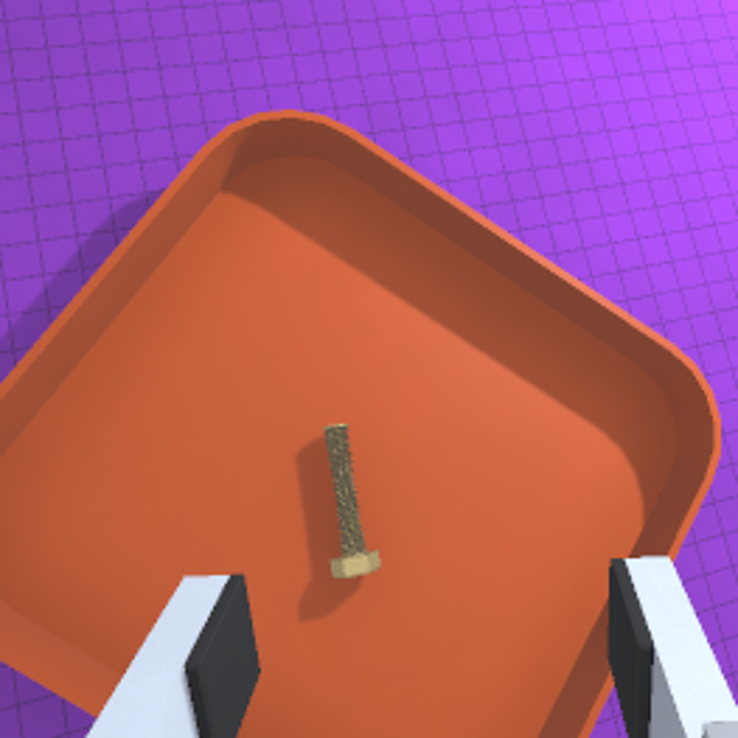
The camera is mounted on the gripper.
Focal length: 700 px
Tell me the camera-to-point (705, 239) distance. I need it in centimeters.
37.2 cm
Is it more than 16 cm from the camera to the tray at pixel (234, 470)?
yes
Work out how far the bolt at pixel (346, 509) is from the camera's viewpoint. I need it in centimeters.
32.4 cm
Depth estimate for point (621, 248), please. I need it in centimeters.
36.9 cm
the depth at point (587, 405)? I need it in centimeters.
35.1 cm
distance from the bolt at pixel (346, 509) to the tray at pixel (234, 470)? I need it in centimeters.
5.6 cm
